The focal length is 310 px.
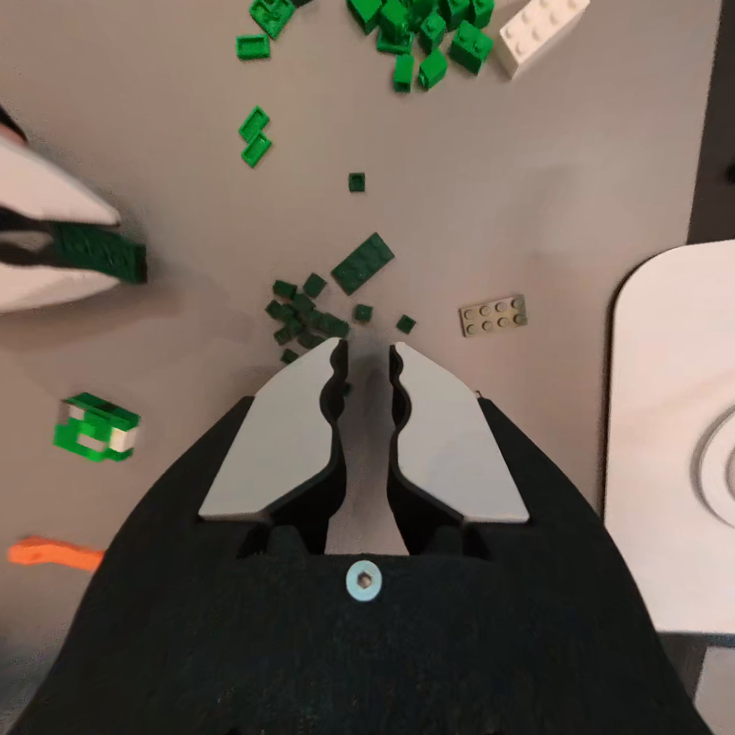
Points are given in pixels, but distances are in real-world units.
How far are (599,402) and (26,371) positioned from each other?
1.177 feet

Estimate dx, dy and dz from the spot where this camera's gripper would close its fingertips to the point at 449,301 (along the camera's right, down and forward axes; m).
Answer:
(0.044, -0.026, 0.023)

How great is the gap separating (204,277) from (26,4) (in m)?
0.156

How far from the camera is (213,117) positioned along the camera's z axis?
0.524 ft

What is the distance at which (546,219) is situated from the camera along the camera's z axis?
0.152 m

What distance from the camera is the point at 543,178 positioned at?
0.489ft

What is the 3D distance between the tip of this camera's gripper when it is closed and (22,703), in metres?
0.494

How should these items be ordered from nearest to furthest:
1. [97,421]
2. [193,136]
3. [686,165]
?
[686,165] < [193,136] < [97,421]

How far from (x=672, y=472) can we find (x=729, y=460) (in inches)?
0.96

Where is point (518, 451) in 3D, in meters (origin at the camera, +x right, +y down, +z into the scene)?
(0.038, 0.021, 0.077)

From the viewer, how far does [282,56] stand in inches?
5.91

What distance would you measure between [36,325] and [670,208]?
14.32 inches

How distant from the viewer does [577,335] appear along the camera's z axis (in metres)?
0.163

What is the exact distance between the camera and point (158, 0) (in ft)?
0.494

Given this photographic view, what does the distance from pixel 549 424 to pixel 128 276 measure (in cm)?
21.8

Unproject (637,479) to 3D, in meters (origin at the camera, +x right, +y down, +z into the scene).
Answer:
(0.150, 0.062, 0.171)

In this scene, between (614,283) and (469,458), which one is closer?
(469,458)

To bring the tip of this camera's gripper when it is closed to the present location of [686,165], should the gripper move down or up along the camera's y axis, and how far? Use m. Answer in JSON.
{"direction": "up", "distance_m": 0.083}

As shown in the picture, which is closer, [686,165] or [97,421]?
[686,165]

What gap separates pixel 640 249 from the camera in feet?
0.494

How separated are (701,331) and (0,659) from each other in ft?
1.945

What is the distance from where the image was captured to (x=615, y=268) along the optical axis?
0.504 feet

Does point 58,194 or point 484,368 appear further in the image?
point 484,368

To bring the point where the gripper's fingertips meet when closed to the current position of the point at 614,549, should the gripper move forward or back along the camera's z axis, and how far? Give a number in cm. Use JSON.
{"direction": "back", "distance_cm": 8.5}

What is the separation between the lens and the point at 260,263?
17.4 centimetres

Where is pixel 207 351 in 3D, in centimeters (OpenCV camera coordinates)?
(-9.9, -1.0, 19.0)

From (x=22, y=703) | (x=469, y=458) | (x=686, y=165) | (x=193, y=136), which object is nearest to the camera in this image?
(x=469, y=458)
